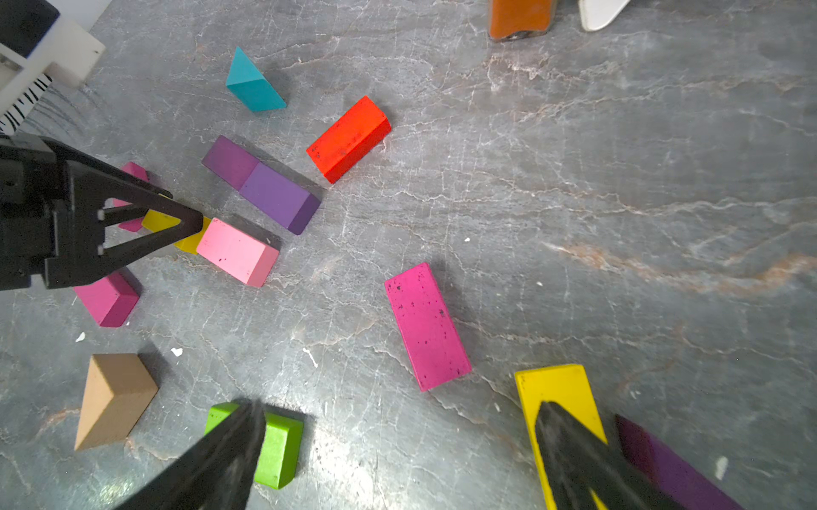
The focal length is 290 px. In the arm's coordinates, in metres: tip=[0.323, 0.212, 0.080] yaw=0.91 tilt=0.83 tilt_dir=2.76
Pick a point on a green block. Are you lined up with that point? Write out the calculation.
Green block: at (283, 445)
Where the gripper would land, going straight down: (438, 392)
Gap right in the picture ≈ -0.086 m
Gap up in the picture ≈ -0.028 m
Picture right, in the arm's axes = (cos(yaw), sin(yaw)) = (cos(0.91), sin(0.91)) = (0.614, 0.790)
Picture up, in the arm's axes = (-sin(yaw), cos(yaw)) = (-0.790, 0.614)
Move = gap right * picture right + gap up * picture up = -0.086 * (0.614, 0.790) + (-0.028) * (-0.790, 0.614) = (-0.031, -0.085) m
Target = tip + move = (0.323, 0.212) + (-0.031, -0.085) = (0.292, 0.127) m
Length of the move = sqrt((-0.031)^2 + (-0.085)^2) = 0.090 m
Lined up (within 0.02 m)? 0.090 >= 0.02, so no
